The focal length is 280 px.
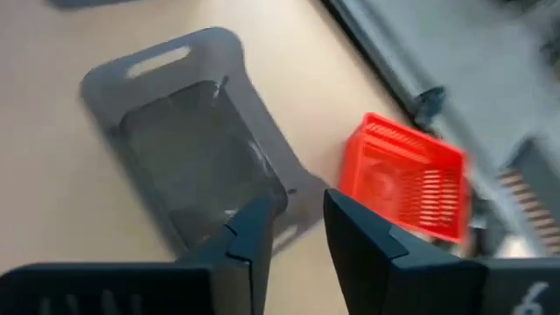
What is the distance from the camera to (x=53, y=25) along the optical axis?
28.3cm

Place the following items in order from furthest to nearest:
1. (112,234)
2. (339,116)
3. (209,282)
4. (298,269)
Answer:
(339,116) > (298,269) > (112,234) > (209,282)

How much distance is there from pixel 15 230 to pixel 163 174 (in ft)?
0.413

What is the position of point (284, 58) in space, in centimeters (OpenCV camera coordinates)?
(0.6, -12.4, 35.9)

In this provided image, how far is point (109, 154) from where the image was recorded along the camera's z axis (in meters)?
0.275

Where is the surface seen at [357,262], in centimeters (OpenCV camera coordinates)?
(2.1, 2.9, 7.6)

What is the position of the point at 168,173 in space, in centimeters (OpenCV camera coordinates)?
(-11.3, 1.7, 28.7)

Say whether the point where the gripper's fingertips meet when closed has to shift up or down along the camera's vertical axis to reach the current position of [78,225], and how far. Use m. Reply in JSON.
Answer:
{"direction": "down", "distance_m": 0.044}

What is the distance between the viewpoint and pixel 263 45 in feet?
1.158

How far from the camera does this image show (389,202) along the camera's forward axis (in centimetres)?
35.7

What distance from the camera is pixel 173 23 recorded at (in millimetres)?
323

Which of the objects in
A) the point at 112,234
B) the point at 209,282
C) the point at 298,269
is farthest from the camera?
the point at 298,269

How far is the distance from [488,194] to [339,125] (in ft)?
0.836

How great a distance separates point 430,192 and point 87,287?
38.7 cm

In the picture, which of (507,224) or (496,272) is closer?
(496,272)

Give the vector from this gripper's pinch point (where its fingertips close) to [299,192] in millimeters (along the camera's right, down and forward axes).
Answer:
(9, 18, 178)

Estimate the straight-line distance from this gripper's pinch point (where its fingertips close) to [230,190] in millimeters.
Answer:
205

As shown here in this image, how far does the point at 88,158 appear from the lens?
268mm

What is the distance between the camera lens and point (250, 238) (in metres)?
0.067

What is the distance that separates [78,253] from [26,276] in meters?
0.274

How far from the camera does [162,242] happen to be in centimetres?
27.3

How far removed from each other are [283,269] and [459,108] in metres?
0.374

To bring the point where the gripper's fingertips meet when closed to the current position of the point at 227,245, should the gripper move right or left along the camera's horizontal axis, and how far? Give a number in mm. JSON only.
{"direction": "left", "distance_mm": 22}

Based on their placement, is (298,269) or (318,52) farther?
(318,52)

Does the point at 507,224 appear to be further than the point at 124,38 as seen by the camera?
Yes

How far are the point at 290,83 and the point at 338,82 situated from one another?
69 millimetres

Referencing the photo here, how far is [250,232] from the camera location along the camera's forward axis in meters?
0.070
